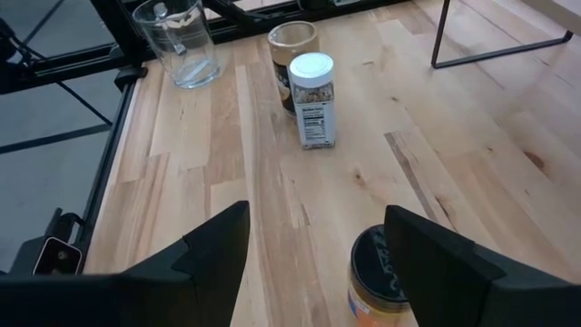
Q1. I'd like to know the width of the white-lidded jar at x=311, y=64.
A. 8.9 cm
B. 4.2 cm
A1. B.

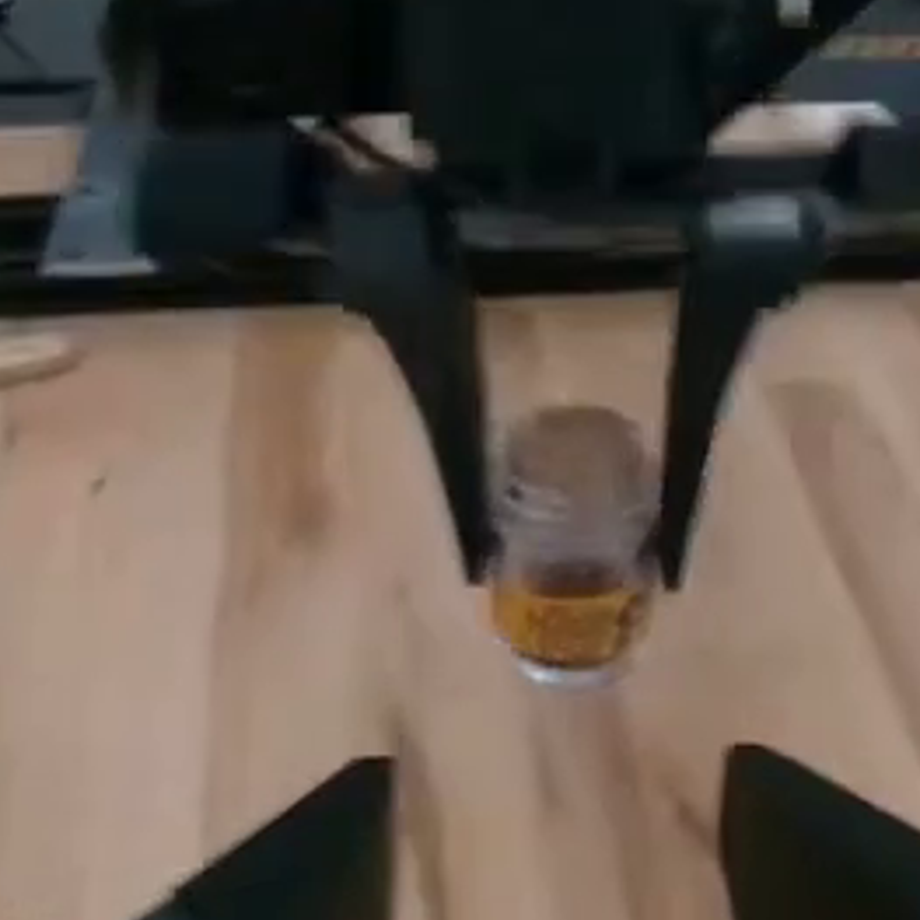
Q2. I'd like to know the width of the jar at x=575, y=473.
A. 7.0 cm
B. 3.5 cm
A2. B.

